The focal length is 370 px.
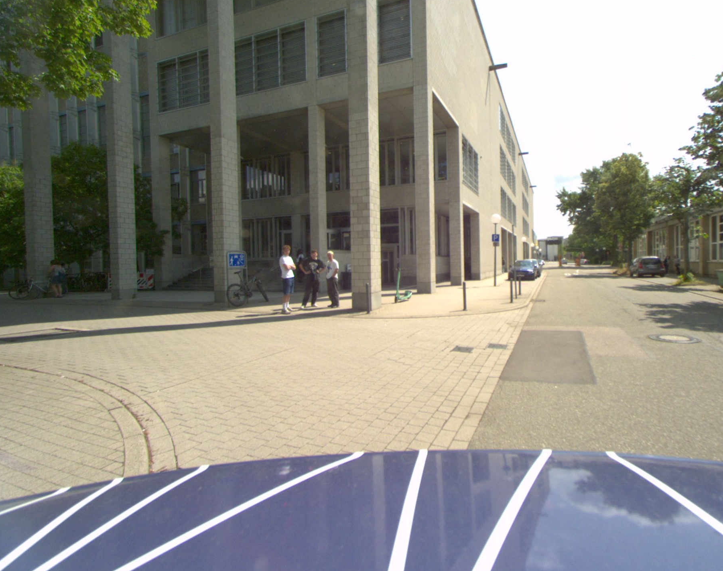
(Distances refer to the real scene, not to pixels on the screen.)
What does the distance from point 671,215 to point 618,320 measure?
1427 cm

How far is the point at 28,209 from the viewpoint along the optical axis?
73.5ft

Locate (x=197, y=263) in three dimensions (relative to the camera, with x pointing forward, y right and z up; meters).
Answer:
(25.26, -9.95, 1.49)

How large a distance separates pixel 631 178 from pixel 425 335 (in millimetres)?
32251

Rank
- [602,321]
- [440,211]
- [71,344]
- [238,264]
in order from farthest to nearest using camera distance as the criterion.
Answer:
[440,211], [238,264], [602,321], [71,344]

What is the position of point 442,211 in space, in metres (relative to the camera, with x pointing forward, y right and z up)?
(25.69, 6.09, 5.41)

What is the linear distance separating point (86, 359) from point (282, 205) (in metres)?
20.1

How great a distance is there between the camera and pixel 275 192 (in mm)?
26479

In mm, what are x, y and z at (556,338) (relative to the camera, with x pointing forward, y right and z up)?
(7027, 4080, -1105)

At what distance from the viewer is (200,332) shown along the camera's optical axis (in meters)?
8.84

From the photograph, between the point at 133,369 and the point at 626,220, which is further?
the point at 626,220

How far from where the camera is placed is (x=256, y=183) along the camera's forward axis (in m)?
26.9

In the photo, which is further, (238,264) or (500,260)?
(500,260)

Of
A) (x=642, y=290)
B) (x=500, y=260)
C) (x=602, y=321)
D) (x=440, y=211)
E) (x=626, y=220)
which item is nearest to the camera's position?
(x=602, y=321)

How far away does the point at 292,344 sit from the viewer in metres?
7.55

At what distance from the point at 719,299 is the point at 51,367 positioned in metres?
18.2

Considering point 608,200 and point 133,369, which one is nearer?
point 133,369

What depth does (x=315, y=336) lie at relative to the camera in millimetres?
8265

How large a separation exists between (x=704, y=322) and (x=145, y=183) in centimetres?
2929

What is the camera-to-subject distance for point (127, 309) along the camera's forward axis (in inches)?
552

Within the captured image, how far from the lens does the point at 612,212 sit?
88.3ft

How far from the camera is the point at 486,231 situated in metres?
27.1

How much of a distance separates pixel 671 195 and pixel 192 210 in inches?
1266
